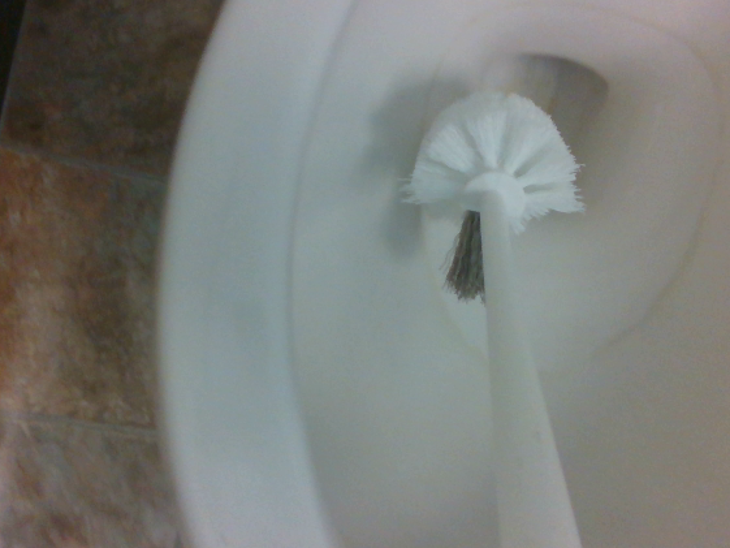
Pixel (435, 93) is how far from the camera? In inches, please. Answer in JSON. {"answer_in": 15.7}
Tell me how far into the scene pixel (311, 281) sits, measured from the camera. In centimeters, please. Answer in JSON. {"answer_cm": 32.0}
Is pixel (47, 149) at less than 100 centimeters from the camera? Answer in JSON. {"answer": true}
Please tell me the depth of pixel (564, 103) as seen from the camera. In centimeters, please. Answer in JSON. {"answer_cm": 51.0}
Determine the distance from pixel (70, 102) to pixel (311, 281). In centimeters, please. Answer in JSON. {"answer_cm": 34.5}
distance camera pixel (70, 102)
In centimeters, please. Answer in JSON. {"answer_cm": 57.5}
